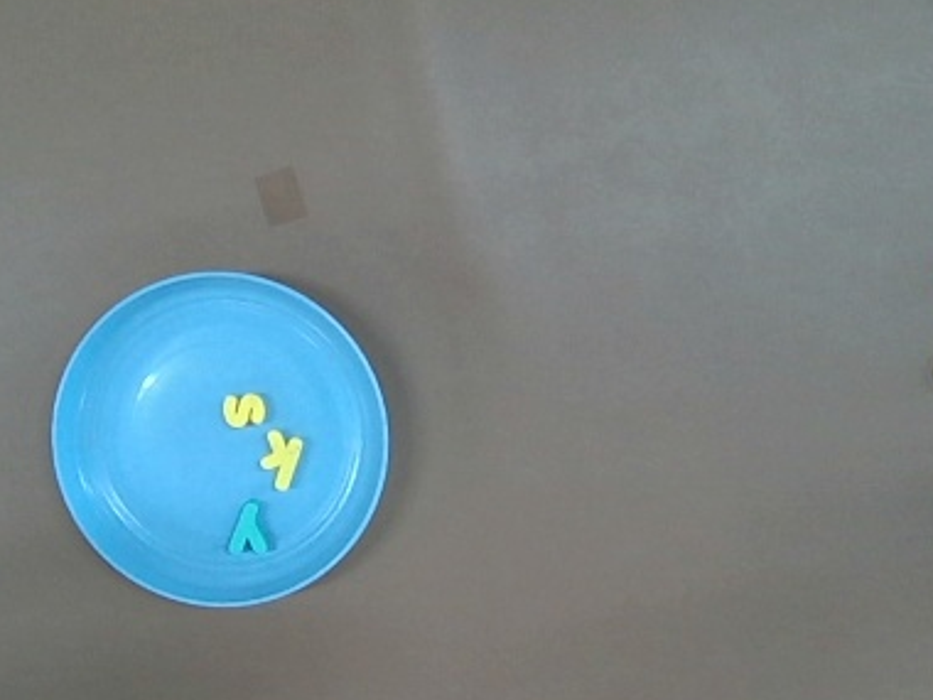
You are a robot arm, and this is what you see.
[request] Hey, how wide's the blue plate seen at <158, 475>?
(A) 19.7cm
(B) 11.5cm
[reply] (A)
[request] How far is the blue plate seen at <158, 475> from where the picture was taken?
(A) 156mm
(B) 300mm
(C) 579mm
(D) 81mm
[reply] (C)
